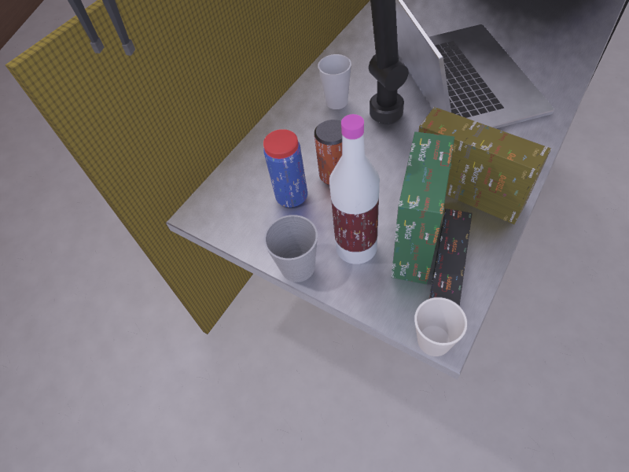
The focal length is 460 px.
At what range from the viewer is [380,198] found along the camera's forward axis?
35.97 inches

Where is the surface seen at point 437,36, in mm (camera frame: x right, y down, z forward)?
(310, -502, 1170)

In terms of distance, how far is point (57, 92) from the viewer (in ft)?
2.619

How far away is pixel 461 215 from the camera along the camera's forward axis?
0.827m

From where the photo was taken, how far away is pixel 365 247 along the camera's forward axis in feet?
2.606

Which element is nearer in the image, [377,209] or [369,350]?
[377,209]

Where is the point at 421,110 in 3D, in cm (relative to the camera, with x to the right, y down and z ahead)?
(23.9, -28.2, 104.2)

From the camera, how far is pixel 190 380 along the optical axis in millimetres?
1522

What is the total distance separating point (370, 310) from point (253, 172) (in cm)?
39.7

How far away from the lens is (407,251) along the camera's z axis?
0.731 m

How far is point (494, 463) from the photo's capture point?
1307mm

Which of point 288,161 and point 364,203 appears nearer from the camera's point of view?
point 364,203

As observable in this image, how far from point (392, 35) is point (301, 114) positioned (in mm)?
286

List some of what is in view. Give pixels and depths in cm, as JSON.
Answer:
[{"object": "cup", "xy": [335, 82], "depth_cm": 99.7}, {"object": "box", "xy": [421, 206], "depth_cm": 64.1}, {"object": "can", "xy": [328, 147], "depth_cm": 85.0}]

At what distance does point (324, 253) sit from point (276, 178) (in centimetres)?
16.3

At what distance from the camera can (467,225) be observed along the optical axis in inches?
32.02

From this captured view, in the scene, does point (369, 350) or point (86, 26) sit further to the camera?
point (369, 350)

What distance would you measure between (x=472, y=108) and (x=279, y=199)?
47.4 cm
